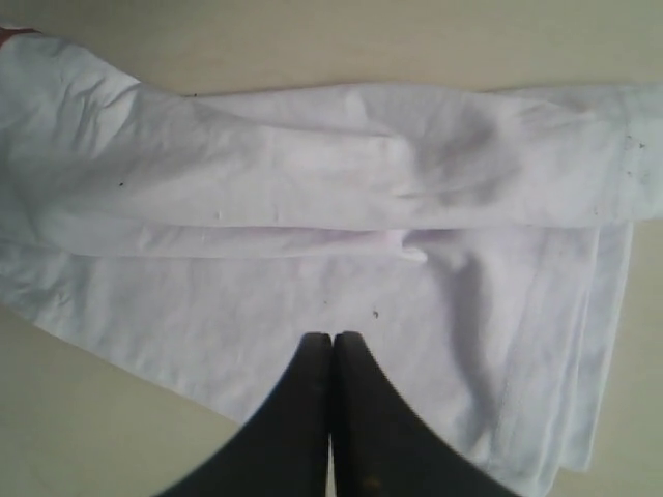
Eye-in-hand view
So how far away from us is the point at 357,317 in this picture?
258 mm
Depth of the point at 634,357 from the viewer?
218 mm
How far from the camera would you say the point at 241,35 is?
314 mm
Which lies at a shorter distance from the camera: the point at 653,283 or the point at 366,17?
the point at 653,283
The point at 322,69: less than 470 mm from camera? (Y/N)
Y
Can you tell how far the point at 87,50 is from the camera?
354 mm
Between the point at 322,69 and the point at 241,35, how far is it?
61 mm
